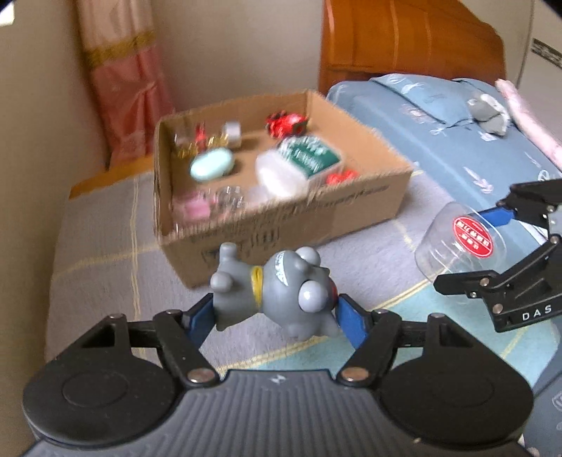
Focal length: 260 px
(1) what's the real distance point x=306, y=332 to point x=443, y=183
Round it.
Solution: 68 cm.
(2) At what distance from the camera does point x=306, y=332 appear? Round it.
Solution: 13 cm.
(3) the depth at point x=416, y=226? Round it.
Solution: 30 cm.
